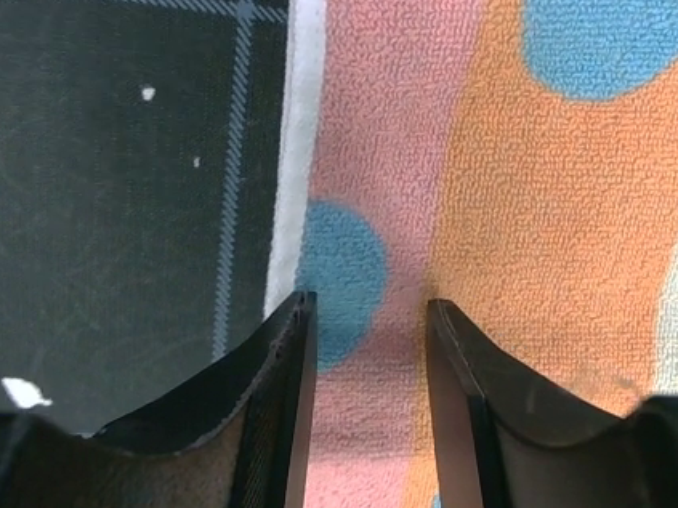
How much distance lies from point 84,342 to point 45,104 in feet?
0.186

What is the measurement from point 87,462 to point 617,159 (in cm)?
13.5

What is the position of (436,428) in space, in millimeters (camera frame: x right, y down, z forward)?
(20, 35, 125)

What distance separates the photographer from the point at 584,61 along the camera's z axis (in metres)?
0.136

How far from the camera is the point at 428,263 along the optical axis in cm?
15.1

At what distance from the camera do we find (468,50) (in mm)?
134

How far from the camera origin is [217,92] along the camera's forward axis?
140mm

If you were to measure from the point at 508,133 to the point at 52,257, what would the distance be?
0.109 m

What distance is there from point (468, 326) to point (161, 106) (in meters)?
0.082

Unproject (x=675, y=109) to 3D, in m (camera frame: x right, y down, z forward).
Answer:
(0.078, -0.034, 0.140)

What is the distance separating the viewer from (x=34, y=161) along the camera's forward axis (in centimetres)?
14.3

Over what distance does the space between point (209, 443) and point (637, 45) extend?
12.5cm

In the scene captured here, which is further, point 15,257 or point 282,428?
point 15,257

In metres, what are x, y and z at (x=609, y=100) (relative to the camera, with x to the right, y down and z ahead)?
(0.062, -0.035, 0.139)

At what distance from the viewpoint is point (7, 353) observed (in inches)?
6.18

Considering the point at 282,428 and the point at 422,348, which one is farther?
the point at 422,348

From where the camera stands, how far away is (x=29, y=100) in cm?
13.8

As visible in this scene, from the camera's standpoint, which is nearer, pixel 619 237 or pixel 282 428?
pixel 282 428

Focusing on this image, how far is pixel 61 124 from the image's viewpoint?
0.461ft

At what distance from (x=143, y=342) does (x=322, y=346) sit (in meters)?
0.044

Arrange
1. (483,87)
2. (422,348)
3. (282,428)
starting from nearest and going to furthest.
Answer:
(282,428)
(483,87)
(422,348)

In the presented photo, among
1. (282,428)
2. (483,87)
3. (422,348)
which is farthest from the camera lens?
(422,348)

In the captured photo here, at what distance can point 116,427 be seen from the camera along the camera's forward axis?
78 mm
